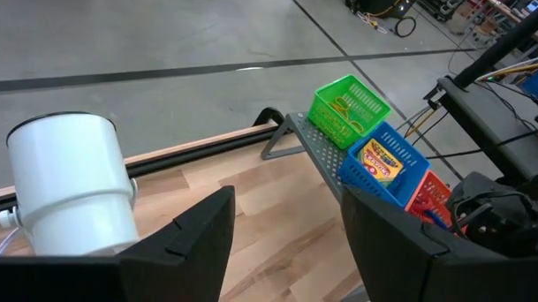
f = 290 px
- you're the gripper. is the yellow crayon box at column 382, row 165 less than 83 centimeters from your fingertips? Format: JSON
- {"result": true}
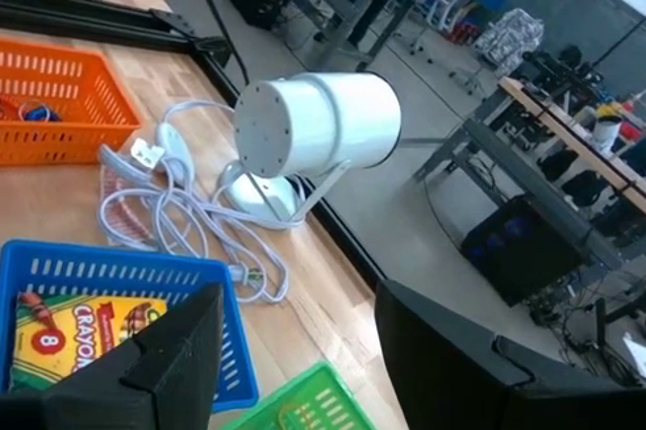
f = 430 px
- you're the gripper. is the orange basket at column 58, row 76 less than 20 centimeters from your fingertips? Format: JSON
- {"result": false}
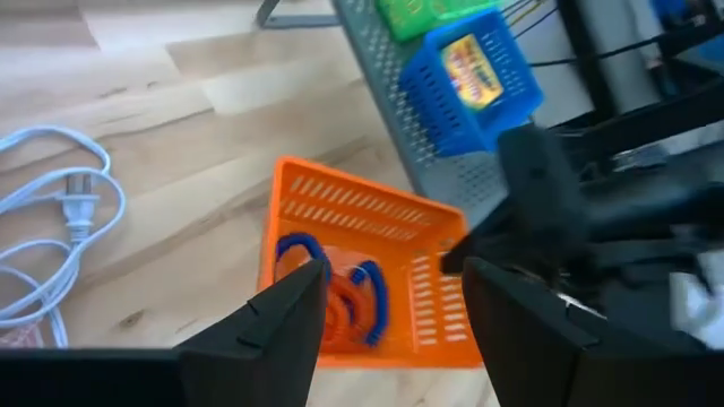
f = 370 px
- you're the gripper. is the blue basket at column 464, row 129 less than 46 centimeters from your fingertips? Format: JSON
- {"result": true}
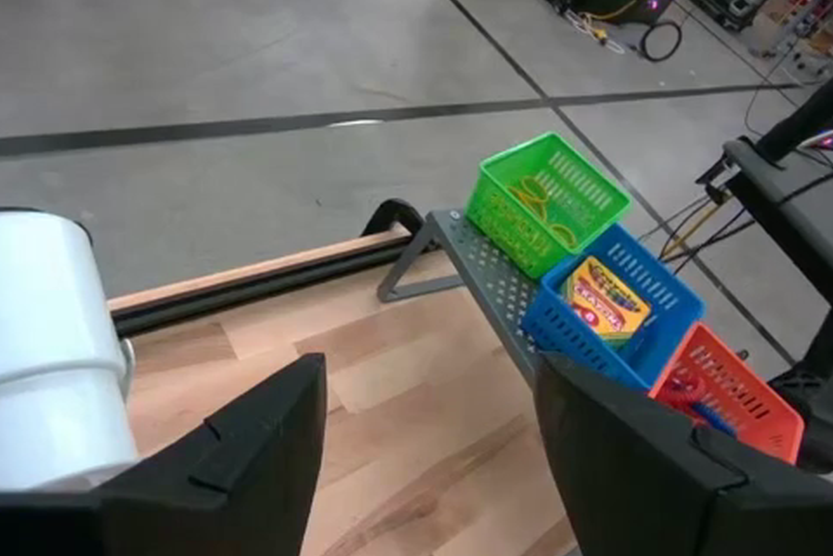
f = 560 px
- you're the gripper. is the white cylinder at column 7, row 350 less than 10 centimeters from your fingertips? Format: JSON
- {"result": false}
